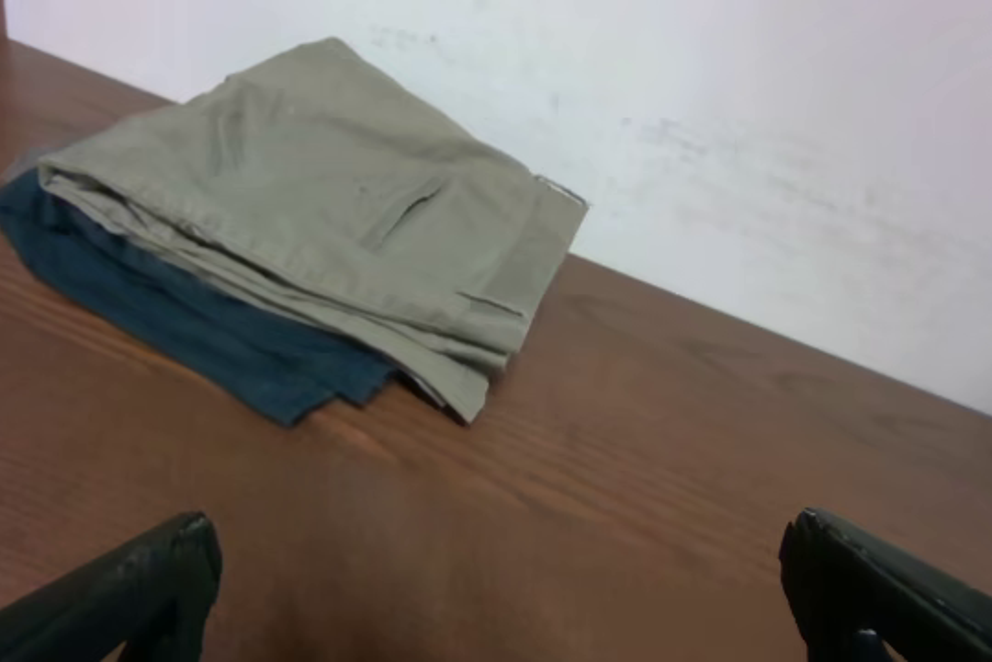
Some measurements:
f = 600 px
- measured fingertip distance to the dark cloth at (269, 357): 256 mm
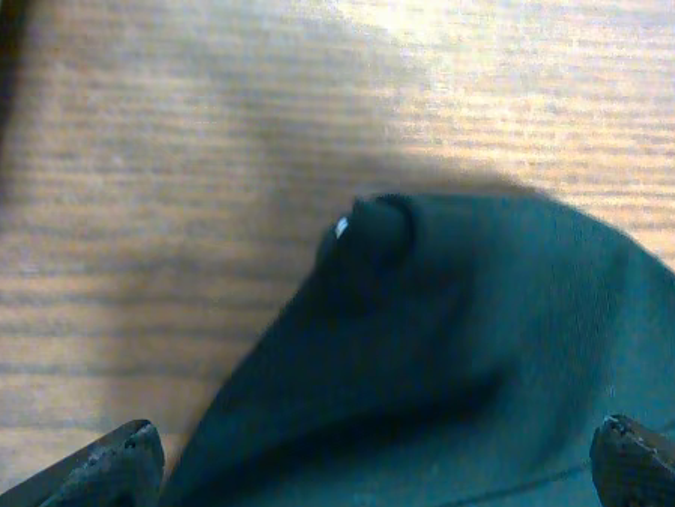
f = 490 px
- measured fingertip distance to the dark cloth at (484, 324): 78 mm
